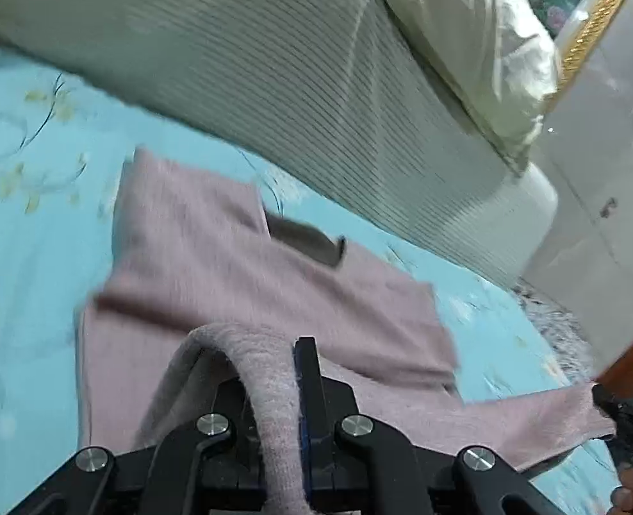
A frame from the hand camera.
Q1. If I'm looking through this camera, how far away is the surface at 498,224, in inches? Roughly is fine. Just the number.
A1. 36

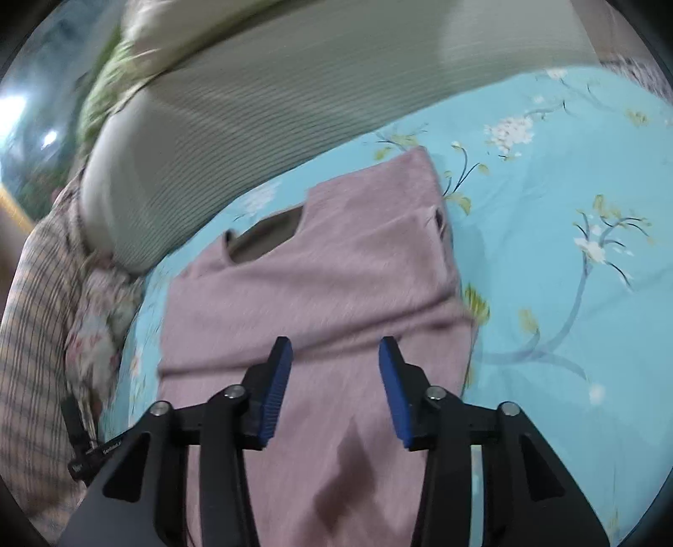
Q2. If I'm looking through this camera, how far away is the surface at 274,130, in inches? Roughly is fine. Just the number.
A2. 15

